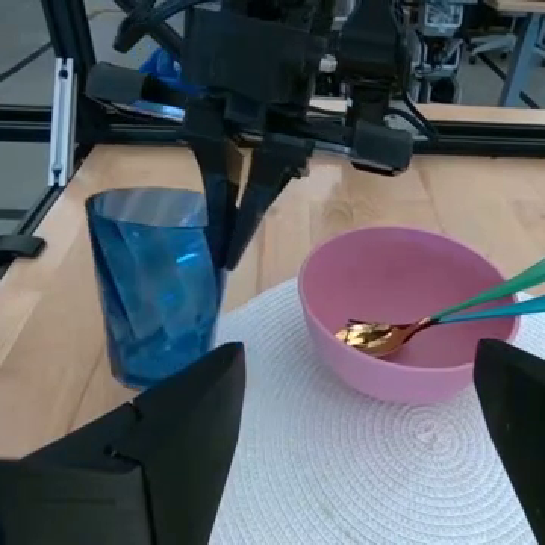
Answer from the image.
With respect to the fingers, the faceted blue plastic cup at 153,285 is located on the left.
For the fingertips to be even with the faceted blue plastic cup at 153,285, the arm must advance 15.1 centimeters.
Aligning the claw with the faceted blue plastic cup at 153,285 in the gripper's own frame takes 9.7 centimeters left and 4.3 centimeters down.
